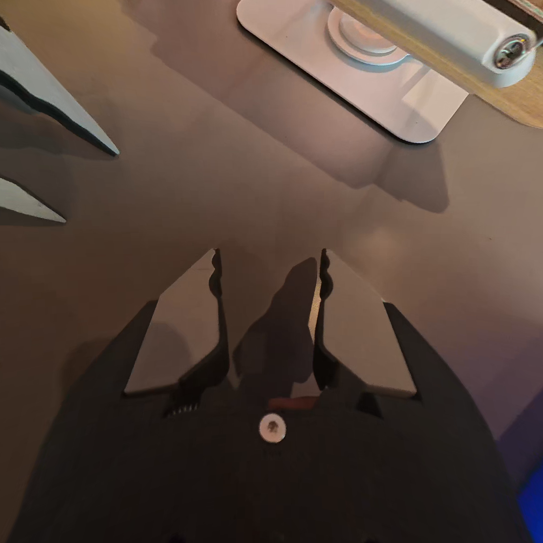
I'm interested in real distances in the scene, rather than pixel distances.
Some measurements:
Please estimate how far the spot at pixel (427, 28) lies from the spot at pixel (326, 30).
approx 16.9 centimetres
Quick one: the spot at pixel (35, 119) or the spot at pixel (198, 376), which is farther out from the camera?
I think the spot at pixel (35, 119).
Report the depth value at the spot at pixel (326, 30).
It's 22.4 centimetres away.
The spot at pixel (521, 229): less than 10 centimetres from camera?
no
